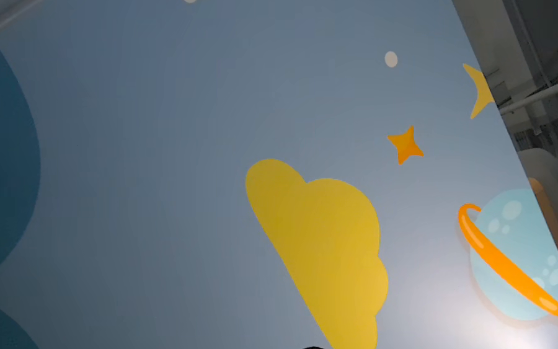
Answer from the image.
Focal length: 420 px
Q: Say how far the surface at [19, 269] is from the surface at [162, 303]. In centimeters, please. Roughly is fine. Leave out the unit.
A: 21
Q: What is the true 3D distance from the surface at [42, 43] to the surface at [84, 29]? In centimeters, please. Roughly is fine. Leave out the unit.
A: 6
Q: please estimate depth for the surface at [84, 29]
In centimeters, please. Roughly is fine. Leave out the unit.
A: 70
Q: Depth reading at the surface at [42, 43]? In centimeters, please. Roughly is fine. Leave out the unit.
A: 70
